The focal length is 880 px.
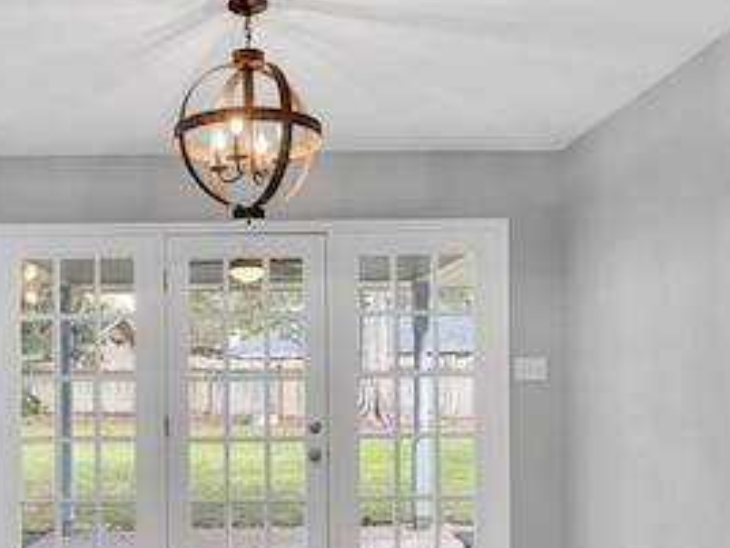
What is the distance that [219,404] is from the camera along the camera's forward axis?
4439 mm

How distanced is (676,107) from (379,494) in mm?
2222

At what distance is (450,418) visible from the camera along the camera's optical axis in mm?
4603

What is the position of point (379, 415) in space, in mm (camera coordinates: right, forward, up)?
(67, 4546, -740)

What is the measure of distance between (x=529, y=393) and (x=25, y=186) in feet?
9.25

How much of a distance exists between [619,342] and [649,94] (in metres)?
1.05

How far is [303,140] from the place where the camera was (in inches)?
111

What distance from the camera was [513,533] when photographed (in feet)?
15.0

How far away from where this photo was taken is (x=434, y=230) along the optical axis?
4.70 m

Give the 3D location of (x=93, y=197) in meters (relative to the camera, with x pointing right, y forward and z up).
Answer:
(-1.40, 4.47, 0.39)

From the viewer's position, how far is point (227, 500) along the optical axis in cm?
439

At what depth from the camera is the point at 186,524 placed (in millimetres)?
4338

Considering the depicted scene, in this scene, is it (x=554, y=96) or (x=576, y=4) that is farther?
(x=554, y=96)

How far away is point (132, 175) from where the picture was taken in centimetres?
451

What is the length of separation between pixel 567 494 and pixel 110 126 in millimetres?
2909

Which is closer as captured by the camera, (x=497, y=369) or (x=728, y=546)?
(x=728, y=546)

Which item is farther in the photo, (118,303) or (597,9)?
(118,303)

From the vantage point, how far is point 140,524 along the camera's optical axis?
14.1 feet

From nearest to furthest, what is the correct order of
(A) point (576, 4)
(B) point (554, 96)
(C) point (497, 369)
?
(A) point (576, 4), (B) point (554, 96), (C) point (497, 369)

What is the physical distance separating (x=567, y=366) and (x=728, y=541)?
64.6 inches

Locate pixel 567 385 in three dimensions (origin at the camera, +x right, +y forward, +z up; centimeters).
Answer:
(103, 469, -59)

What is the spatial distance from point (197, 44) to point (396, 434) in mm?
2274

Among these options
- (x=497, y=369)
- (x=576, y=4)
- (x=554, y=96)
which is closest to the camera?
(x=576, y=4)
